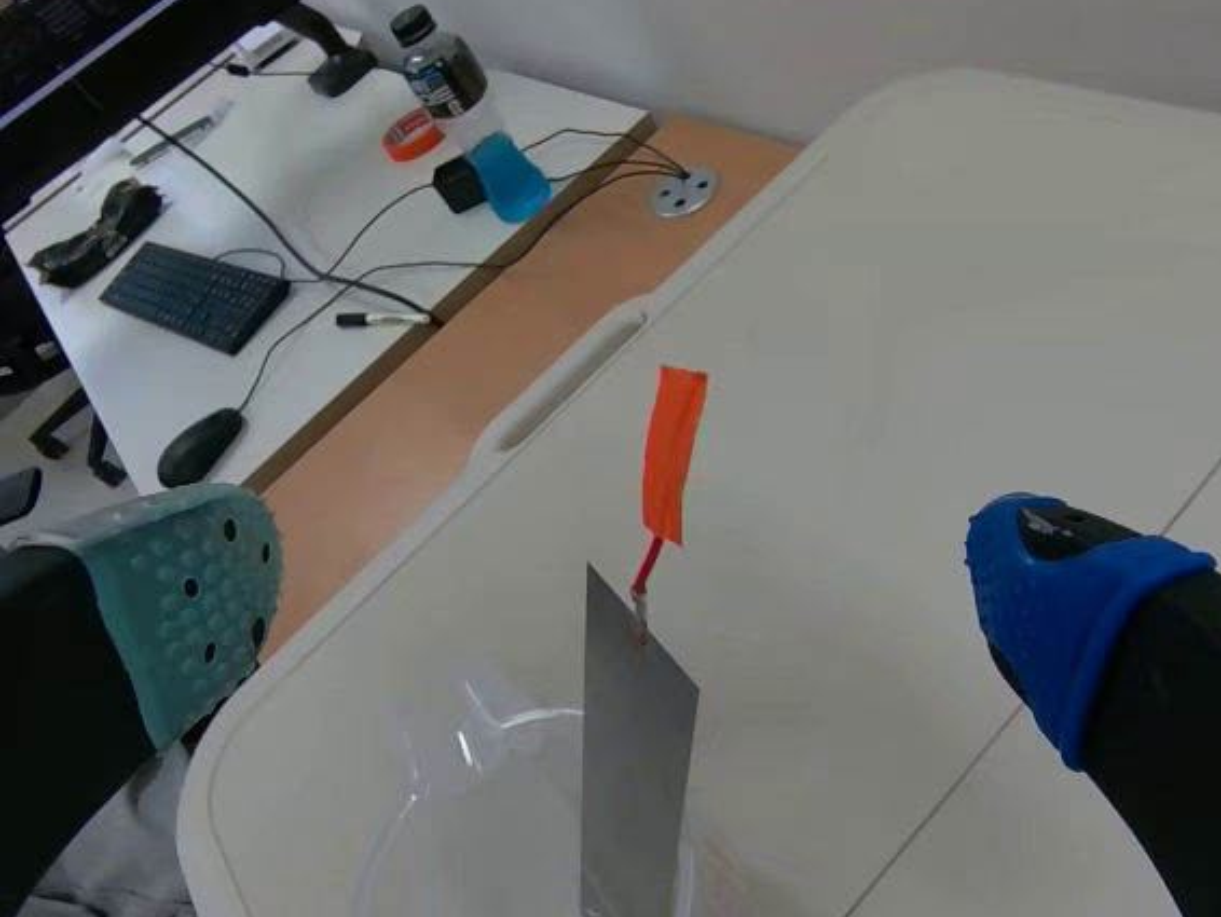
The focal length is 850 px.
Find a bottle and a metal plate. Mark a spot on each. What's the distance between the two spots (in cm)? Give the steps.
Bottle: at (443, 74), depth ≈ 80.1 cm
Metal plate: at (678, 195), depth ≈ 87.0 cm
Gap in the image plane ≈ 24.2 cm
Depth gap = 87.0 − 80.1 = 6.9 cm
Total distance = √(gap in the image plane² + depth gap²) = √(24.2² + 6.9²) = 25.2 cm
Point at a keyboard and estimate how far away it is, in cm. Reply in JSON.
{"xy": [203, 300], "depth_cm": 107.4}
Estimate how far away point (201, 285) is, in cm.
109.8
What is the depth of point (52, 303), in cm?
128.2
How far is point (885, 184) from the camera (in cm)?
43.0
